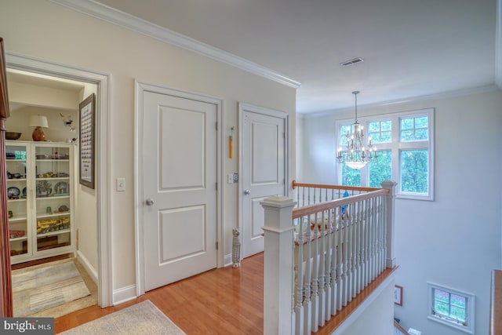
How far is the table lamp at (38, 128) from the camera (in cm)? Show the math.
Edge pixels: (39, 115), (39, 141)
True span ≈ 37.8 cm
Span in the image = 141 - 115 = 26 px
Focal length ≈ 240 px
Distance from the camera = focal length · true span / span in the image = 240 · 37.8 / 26 = 348.9 cm
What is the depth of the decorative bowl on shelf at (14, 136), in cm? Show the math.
Edge pixels: (5, 135), (20, 136)
True span ≈ 21.6 cm
Span in the image = √((20 - 5)² + (136 - 135)²) = 15 px
Distance from the camera = focal length · true span / span in the image = 240 · 21.6 / 15 = 345.6 cm
